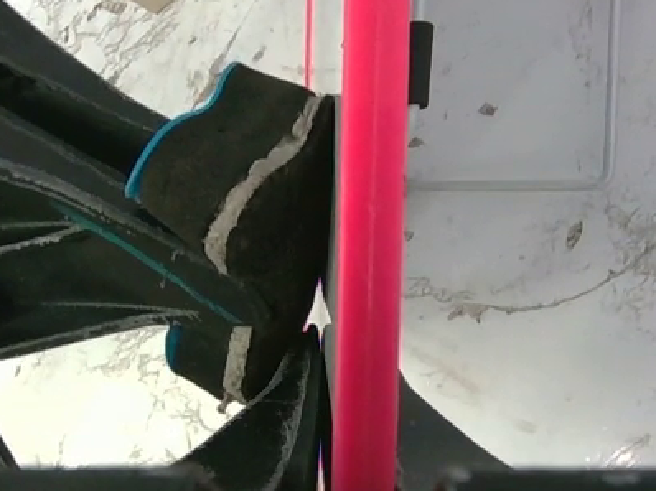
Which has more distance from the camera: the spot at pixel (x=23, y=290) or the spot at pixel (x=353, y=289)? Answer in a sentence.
For the spot at pixel (x=353, y=289) versus the spot at pixel (x=23, y=290), the deeper object is the spot at pixel (x=23, y=290).

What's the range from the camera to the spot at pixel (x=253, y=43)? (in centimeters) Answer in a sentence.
From the viewpoint of this photo, the spot at pixel (x=253, y=43) is 39.5 cm away.

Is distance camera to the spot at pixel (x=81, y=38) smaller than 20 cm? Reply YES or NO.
NO

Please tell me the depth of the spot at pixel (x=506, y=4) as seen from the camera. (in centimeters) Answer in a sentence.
In camera coordinates, the spot at pixel (x=506, y=4) has a depth of 31.5 cm.

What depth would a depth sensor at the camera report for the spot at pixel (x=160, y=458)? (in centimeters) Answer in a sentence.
Relative to the camera, the spot at pixel (x=160, y=458) sits at a depth of 39.6 cm.

